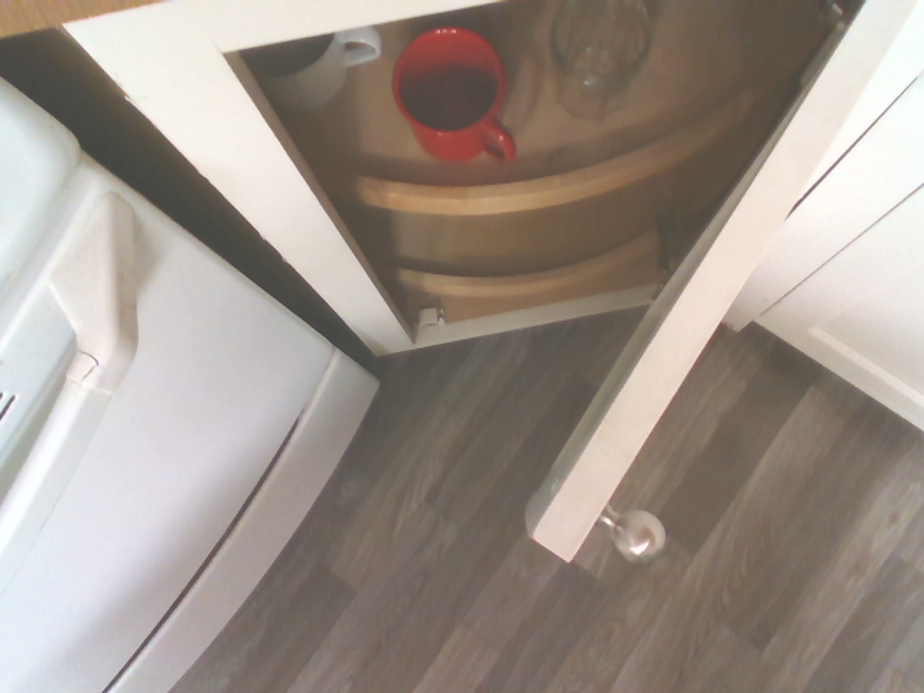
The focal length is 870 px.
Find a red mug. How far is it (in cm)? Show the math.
Pixel: (448, 80)
Edge pixels: (439, 30), (460, 161)
Span in the image = √((460 − 439)² + (161 − 30)²) = 133 px
Actual span ≈ 10.9 cm
Depth = focal length × actual span ÷ span in the image = 870 × 10.9 ÷ 133 = 71.3 cm
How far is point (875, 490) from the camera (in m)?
1.123
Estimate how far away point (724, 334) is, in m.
1.164
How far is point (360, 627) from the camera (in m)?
1.134
